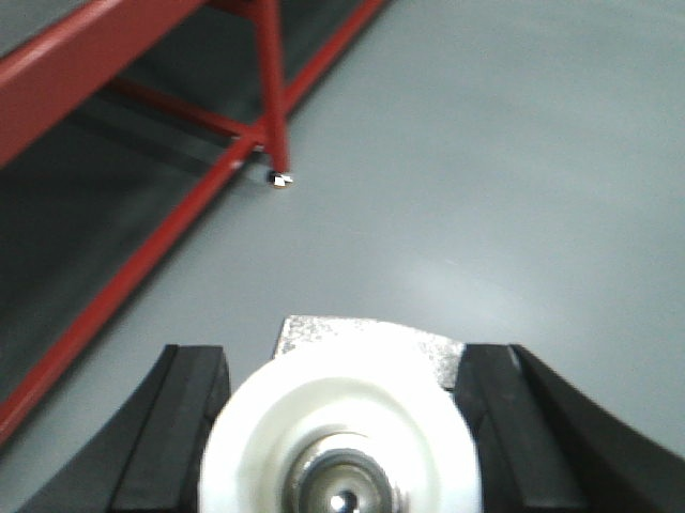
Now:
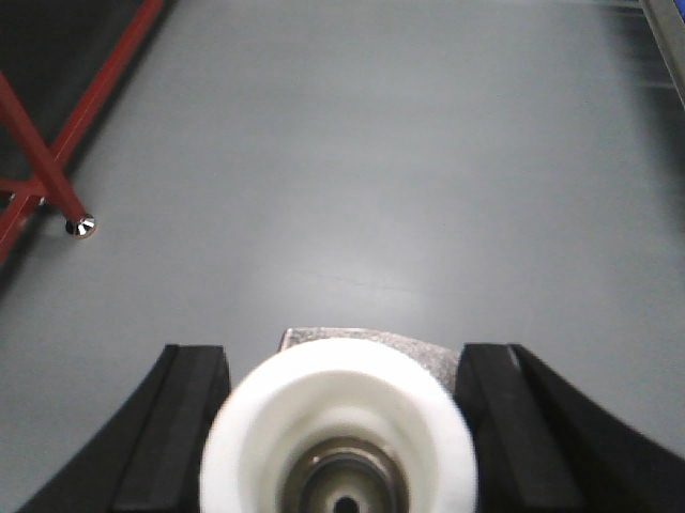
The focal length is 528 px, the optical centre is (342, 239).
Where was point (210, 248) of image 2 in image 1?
[386, 225]
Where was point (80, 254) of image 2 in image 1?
[273, 203]
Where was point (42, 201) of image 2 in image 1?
[258, 147]
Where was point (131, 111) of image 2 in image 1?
[339, 89]
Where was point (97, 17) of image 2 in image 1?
[325, 1]
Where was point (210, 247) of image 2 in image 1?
[387, 224]
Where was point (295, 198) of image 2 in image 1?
[476, 199]
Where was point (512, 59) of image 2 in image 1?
out of view
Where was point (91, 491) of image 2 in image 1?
on the gripper
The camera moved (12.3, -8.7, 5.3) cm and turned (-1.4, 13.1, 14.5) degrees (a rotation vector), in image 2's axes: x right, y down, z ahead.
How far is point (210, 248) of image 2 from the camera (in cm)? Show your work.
Match in image 1: (386, 225)
Lens distortion: small
With the camera's turn undone = (386, 225) rotated by (1.4, -13.1, -14.5) degrees = (259, 217)
Shift in x = 259 - 210 = 49 px
Pixels from centre = 259 - 342 = -83 px
Depth = (focal length * move right - pixels from centre * move ahead) / shift = (528 * 12.3 - (-83) * 5.3) / 49 = (6494.4 - (-439.9)) / 49 = 6934.3 / 49 = 141.5 cm
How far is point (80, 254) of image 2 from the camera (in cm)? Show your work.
Match in image 1: (273, 203)
Lens distortion: small
With the camera's turn undone = (273, 203) rotated by (1.4, -13.1, -14.5) degrees = (136, 223)
Shift in x = 136 - 80 = 56 px
Pixels from centre = 136 - 342 = -206 px
Depth = (focal length * move right - pixels from centre * move ahead) / shift = (528 * 12.3 - (-206) * 5.3) / 56 = (6494.4 - (-1091.8)) / 56 = 7586.2 / 56 = 135.5 cm
